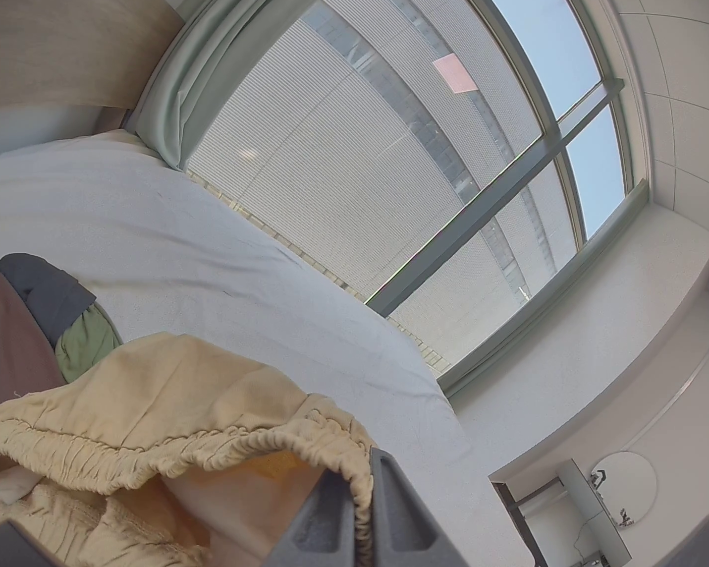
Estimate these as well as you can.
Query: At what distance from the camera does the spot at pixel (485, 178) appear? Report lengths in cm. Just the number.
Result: 144.6
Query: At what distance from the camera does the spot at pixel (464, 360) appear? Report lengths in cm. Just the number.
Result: 191.9
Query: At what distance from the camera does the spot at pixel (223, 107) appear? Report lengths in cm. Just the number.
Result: 92.4
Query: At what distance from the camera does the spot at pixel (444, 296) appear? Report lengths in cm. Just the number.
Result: 168.9
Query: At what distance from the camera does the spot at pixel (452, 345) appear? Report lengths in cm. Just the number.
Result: 195.9
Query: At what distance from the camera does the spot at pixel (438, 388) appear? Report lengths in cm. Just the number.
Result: 132.9
